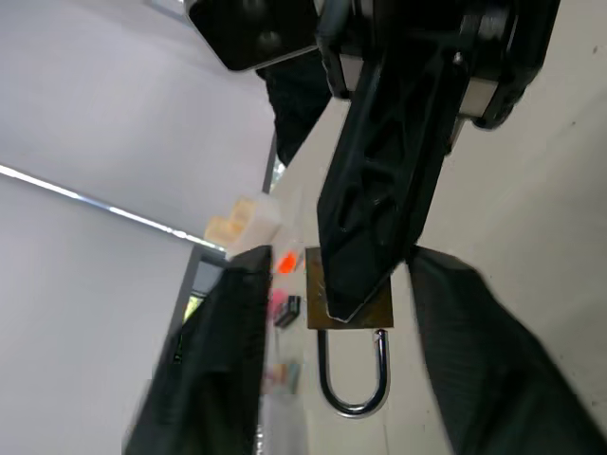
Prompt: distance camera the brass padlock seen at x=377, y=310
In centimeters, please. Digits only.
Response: 9.8

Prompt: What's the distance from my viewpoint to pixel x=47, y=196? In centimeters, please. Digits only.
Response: 89.5

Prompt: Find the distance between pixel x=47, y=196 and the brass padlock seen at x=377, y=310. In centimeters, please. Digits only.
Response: 102.5

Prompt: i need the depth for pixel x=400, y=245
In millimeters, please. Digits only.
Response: 92

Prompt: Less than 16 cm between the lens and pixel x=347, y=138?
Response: Yes.

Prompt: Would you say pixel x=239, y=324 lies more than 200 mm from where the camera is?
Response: No.

